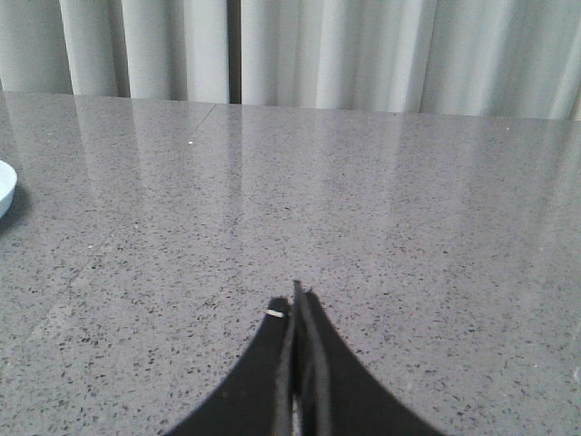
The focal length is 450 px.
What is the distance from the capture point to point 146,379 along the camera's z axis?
203 mm

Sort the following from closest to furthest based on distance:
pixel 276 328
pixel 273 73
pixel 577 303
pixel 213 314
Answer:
pixel 276 328, pixel 213 314, pixel 577 303, pixel 273 73

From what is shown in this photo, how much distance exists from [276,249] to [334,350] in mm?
222

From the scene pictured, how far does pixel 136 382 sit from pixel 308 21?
1.842 feet

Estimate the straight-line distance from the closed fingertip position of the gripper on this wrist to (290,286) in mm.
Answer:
153

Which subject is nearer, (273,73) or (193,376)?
(193,376)

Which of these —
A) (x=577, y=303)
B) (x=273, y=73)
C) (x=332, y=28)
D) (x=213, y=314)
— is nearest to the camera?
(x=213, y=314)

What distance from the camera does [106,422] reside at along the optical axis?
18.3cm

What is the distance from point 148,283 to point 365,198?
0.656ft

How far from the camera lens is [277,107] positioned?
66.2 cm

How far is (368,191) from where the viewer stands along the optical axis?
401 mm

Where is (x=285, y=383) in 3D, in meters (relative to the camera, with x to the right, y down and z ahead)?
(0.000, 0.029, 0.075)

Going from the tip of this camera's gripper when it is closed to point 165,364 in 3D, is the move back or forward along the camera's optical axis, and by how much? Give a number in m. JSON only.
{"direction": "forward", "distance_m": 0.095}

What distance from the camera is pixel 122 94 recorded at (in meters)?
0.72

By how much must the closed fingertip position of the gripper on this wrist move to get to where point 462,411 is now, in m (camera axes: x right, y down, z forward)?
(0.072, 0.056, 0.078)

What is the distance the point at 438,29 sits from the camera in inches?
25.53

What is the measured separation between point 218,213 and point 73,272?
11.4 centimetres

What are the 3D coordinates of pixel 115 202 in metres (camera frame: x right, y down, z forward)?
(-0.138, -0.004, 0.361)

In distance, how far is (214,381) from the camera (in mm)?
203

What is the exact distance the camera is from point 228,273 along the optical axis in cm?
27.8

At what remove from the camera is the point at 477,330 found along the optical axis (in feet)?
0.79

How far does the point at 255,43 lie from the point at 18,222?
43.1 cm

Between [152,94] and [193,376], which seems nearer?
[193,376]

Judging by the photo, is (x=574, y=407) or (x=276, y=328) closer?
(x=276, y=328)

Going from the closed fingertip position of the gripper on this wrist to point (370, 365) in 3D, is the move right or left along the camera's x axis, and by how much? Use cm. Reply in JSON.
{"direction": "right", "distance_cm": 3.7}

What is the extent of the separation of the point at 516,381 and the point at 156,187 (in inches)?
11.86

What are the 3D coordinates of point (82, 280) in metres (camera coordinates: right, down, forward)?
(-0.122, 0.043, 0.267)
